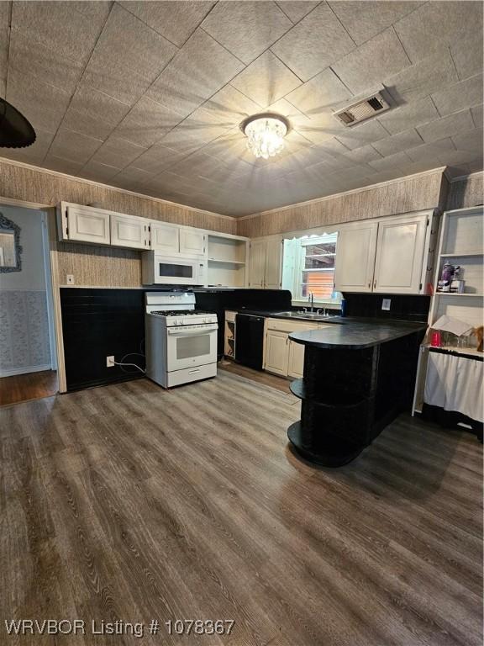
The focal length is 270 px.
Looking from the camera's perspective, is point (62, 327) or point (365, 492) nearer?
point (365, 492)

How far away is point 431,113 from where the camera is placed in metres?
1.84

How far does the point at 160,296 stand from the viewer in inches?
152

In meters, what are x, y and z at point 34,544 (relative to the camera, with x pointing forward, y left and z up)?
(1.35, 1.05, -1.12)

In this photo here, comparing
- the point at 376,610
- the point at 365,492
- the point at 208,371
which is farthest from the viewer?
the point at 208,371

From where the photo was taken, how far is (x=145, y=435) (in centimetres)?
236

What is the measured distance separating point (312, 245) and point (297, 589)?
3.89 m

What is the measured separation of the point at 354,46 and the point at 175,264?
111 inches

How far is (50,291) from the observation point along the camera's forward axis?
3.13 meters

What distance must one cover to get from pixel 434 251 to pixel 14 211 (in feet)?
17.5

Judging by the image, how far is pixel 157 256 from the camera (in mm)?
3467

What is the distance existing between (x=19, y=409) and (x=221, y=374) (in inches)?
92.3

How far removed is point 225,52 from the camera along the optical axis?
4.59ft

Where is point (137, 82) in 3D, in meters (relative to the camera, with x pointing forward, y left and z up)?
(1.62, 0.64, 1.46)

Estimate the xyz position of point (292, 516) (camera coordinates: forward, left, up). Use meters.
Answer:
(1.55, -0.30, -1.12)

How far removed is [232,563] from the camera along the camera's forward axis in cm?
128

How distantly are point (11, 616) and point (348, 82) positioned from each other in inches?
120

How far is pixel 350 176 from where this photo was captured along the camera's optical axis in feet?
9.44

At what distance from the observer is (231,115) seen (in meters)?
1.93

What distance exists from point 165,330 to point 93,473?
1.72 meters

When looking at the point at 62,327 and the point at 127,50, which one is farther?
the point at 62,327

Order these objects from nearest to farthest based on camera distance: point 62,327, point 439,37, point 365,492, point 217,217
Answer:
point 439,37, point 365,492, point 62,327, point 217,217

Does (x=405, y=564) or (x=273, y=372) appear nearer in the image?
(x=405, y=564)
